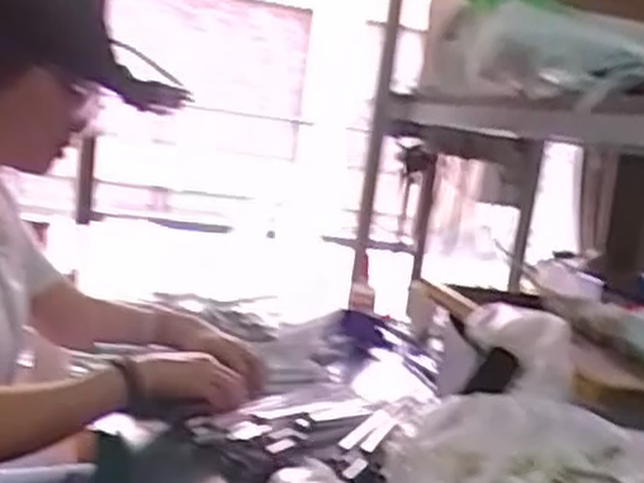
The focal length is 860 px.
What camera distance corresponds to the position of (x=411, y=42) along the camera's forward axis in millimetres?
2906

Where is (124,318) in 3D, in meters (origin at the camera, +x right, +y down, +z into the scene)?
(-0.286, 0.114, 1.264)

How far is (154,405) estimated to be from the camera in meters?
1.058

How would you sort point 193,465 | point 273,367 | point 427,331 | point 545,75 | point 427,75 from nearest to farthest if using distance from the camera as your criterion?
point 545,75
point 193,465
point 273,367
point 427,75
point 427,331

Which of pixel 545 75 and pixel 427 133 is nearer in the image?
pixel 545 75

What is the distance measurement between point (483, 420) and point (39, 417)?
49.4 centimetres

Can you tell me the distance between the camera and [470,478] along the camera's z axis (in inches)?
29.61

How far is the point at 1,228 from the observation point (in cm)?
113.1

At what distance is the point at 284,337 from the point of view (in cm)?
130.7

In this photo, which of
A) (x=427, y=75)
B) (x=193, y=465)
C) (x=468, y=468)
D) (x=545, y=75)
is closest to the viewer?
(x=468, y=468)

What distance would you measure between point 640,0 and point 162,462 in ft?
2.767

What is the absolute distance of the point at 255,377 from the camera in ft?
3.881

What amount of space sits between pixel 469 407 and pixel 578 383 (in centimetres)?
13.1

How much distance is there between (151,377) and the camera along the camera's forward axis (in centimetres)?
104.3

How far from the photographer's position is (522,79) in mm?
931

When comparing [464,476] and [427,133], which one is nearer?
[464,476]

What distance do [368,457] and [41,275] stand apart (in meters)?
0.557

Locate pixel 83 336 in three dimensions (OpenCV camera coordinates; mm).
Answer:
(-328, 132, 1200)

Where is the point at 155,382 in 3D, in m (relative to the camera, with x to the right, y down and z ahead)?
(-0.201, 0.171, 1.042)

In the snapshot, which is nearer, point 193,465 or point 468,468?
point 468,468

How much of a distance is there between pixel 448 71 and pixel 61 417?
2.305 ft

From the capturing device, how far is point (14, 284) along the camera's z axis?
113.6cm

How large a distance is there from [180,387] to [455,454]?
0.402 metres
